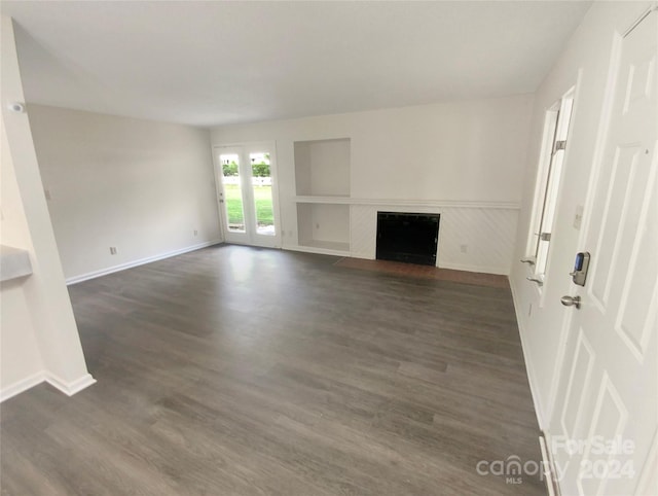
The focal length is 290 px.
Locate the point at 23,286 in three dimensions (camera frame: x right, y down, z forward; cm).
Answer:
(-214, 27, 204)

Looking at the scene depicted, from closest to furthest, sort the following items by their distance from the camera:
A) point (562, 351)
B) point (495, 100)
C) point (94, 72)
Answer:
point (562, 351) < point (94, 72) < point (495, 100)

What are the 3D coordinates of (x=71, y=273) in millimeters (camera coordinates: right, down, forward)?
(-3678, 360, 4164)

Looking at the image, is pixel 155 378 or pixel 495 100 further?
pixel 495 100

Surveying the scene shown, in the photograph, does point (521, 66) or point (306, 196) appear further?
point (306, 196)

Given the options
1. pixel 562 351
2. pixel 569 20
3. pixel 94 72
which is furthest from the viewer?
pixel 94 72

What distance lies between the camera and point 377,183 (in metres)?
4.83

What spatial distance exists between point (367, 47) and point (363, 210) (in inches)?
116

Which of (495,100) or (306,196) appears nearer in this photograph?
(495,100)

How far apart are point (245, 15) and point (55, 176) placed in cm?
385

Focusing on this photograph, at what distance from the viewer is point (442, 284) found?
392 centimetres

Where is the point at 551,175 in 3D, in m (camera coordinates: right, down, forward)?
(1.82, -0.59, 2.39)

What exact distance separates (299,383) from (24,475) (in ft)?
4.91

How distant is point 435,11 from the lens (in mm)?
1771

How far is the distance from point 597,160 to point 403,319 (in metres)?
2.09

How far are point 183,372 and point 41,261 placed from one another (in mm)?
1191

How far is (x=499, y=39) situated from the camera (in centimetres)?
215

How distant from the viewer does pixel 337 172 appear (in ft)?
18.7

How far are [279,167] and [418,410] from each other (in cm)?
483

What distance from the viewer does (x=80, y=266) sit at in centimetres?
427

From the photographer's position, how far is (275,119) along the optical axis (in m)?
5.28

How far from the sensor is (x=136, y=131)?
15.7 ft

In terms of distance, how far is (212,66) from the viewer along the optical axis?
2.56 meters
